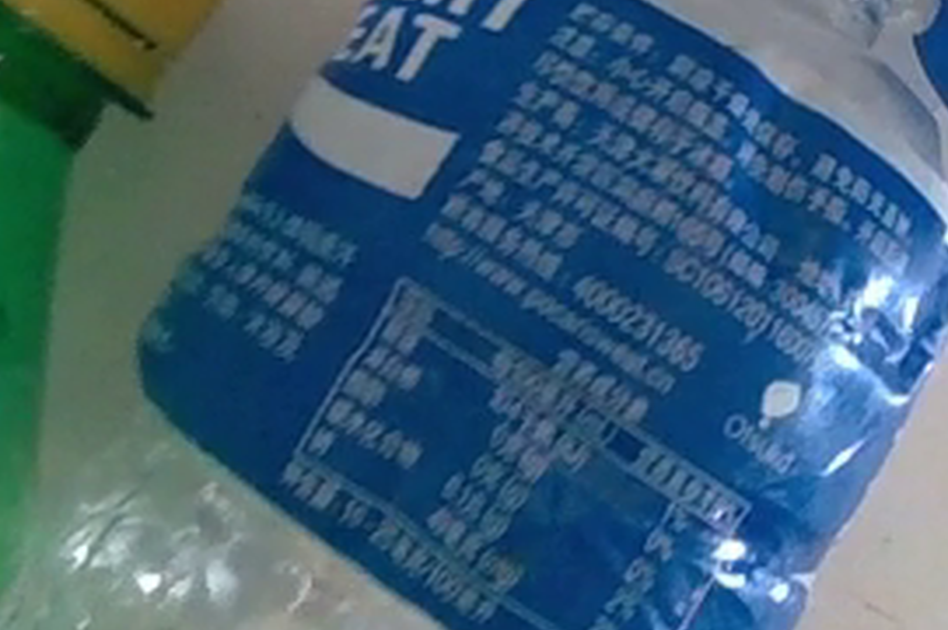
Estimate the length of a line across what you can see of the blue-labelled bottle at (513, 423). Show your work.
True size: about 5.7 cm
Edges: (206, 250), (809, 590)
Apparent size = sqrt((809 - 206)^2 + (590 - 250)^2) = 692 px
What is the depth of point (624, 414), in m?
0.10
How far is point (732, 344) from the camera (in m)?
0.10
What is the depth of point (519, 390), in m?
0.10
